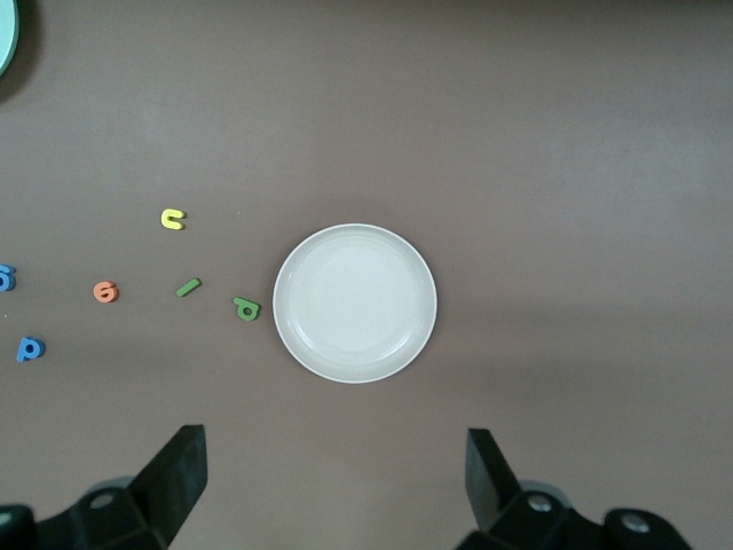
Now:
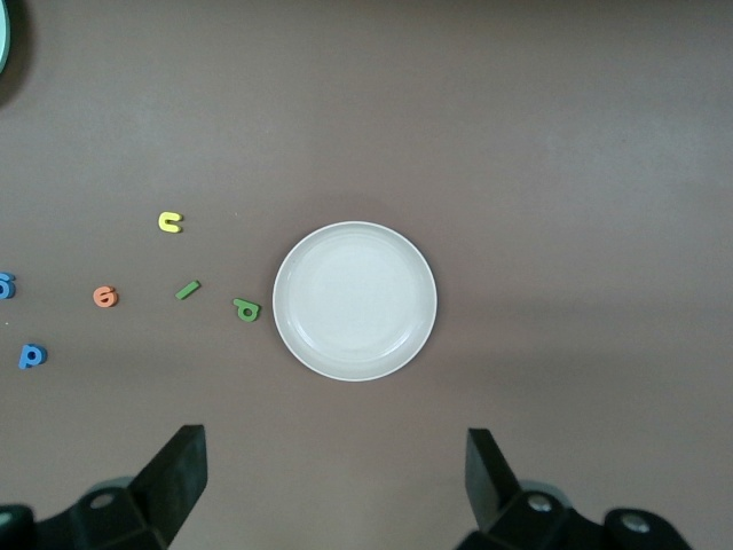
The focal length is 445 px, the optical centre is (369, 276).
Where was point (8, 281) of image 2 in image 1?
[8, 273]
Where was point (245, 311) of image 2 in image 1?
[245, 310]
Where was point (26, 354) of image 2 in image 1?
[24, 347]
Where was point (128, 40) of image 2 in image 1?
[136, 37]
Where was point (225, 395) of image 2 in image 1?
[222, 394]
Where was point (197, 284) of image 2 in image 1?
[198, 282]
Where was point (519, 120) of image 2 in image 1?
[523, 128]
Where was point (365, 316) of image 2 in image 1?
[365, 319]
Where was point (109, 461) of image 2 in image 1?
[104, 456]
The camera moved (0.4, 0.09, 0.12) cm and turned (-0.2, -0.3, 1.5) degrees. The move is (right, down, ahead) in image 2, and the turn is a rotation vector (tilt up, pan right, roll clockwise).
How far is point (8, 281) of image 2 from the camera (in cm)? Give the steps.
Same point in image 1: (8, 273)
Lens distortion: small
Corrected for the turn = (8, 273) rotated by (0.2, 0.3, -1.5) degrees = (12, 281)
Parallax in x = 12 − 8 = 4 px, too small to triangulate
Estimated depth ≈ 54.6 cm
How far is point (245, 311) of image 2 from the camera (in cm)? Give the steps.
Same point in image 1: (245, 310)
Lens distortion: small
Corrected for the turn = (245, 310) rotated by (0.2, 0.3, -1.5) degrees = (248, 312)
Parallax in x = 248 − 245 = 3 px, too small to triangulate
Estimated depth ≈ 56.1 cm
